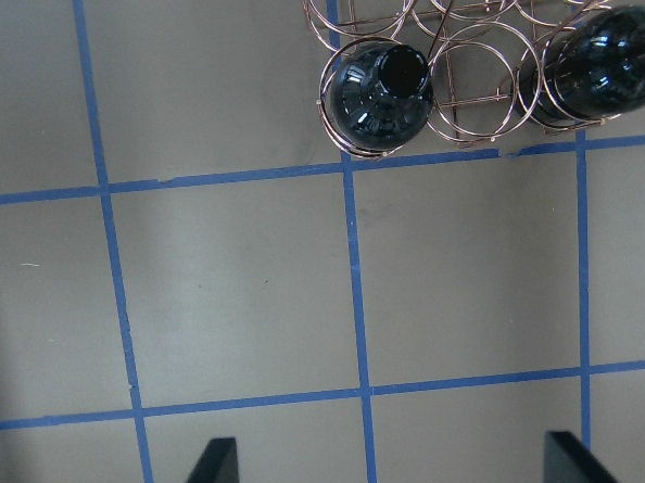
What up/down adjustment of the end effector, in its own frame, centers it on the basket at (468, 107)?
17.8 cm up
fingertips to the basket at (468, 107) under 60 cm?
yes
